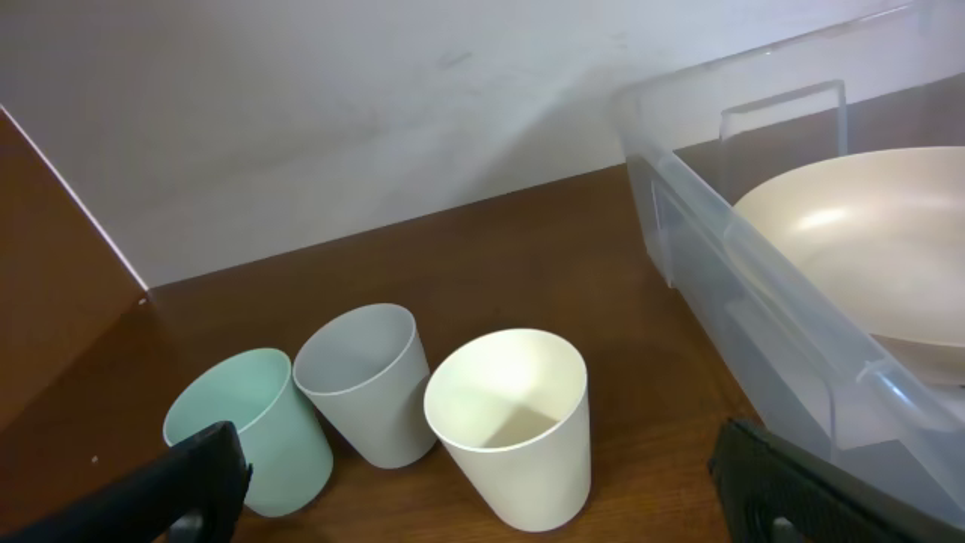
If this image were displayed mirrored, would the mint green cup seen at x=243, y=392 show up on the left or right half? Right
Which side edge of the image does the white cup seen at x=507, y=408 manage to be nearer to than the mint green cup seen at x=243, y=392, left or right? Right
